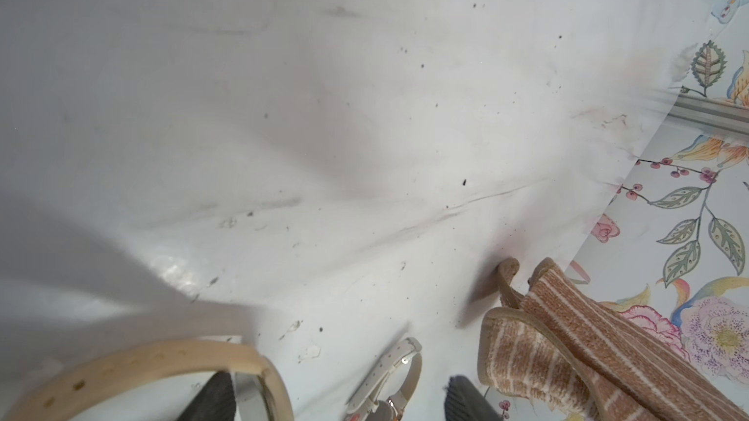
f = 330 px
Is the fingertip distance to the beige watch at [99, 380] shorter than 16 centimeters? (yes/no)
Yes.

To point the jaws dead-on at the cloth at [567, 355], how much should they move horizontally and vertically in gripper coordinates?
Move the gripper 14.0 centimeters right and 8.7 centimeters down.

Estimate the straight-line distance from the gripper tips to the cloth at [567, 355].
About 18.8 centimeters from the cloth at [567, 355].

